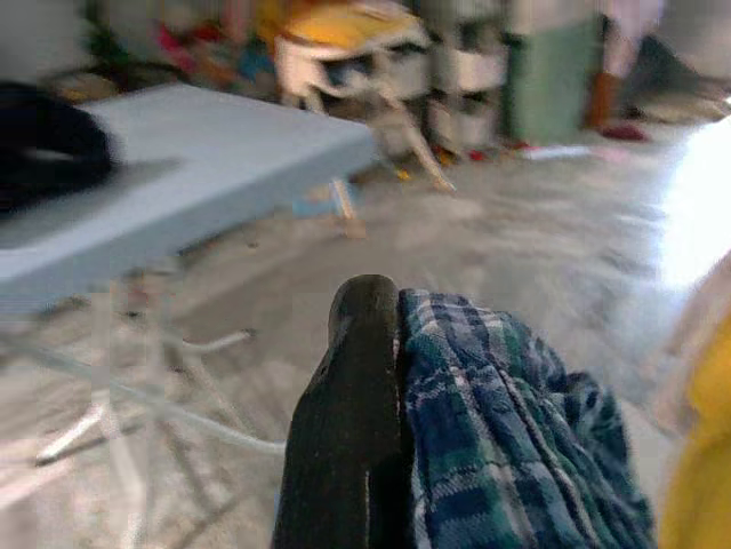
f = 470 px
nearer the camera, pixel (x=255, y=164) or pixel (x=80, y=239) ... pixel (x=80, y=239)
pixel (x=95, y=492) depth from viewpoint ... 97.6 cm
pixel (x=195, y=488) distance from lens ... 96.5 cm
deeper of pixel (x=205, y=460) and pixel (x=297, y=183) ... pixel (x=205, y=460)
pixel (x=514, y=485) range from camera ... 5.7 cm
